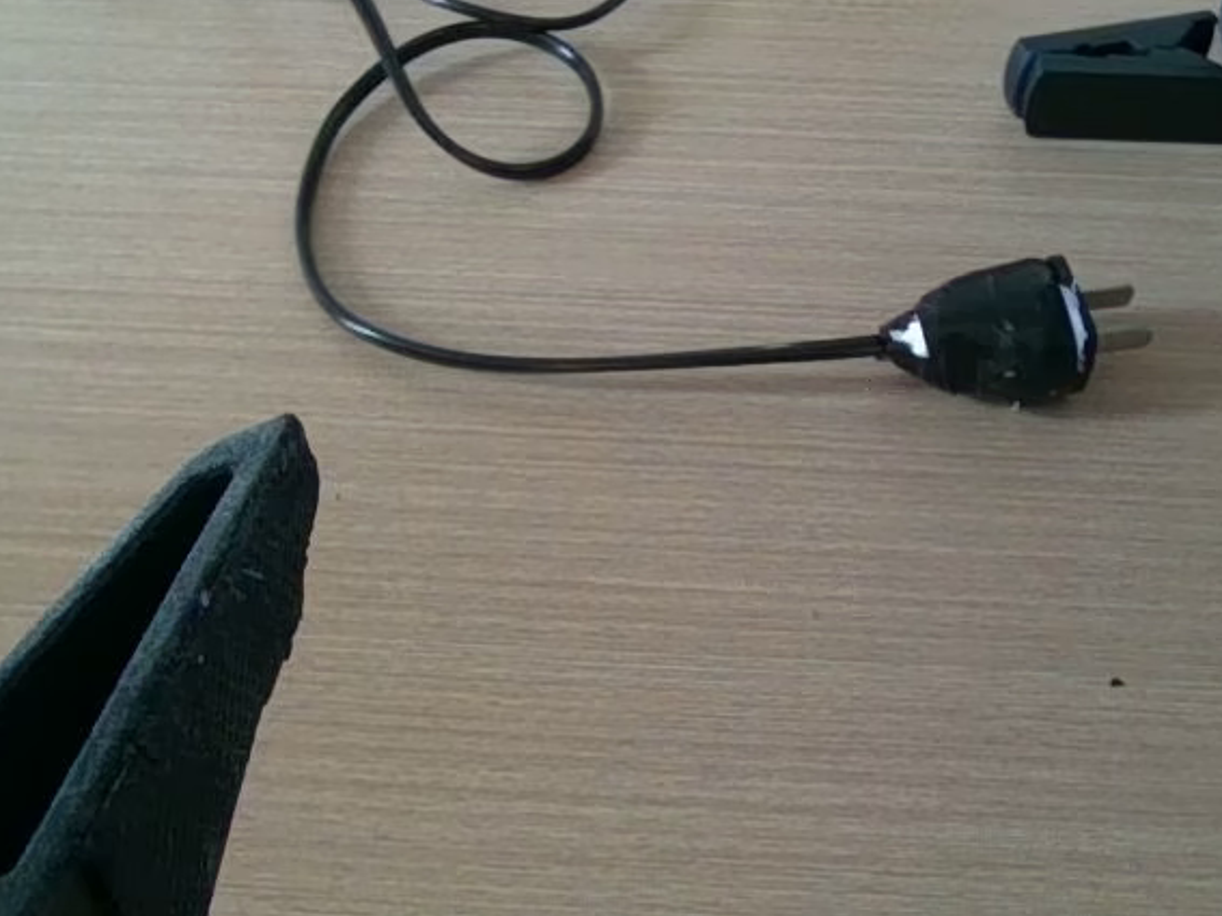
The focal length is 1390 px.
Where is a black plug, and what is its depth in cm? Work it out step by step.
Location: (1005, 341)
Edges: (998, 265), (1031, 402)
Size in pixels = √((1031 − 998)² + (402 − 265)²) = 141 px
Physical size ≈ 2.9 cm
Distance from the camera = focal length × physical size / size in pixels = 1390 × 2.9 / 141 = 28.6 cm
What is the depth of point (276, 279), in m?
0.329
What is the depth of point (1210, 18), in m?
0.356
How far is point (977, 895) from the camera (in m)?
0.236
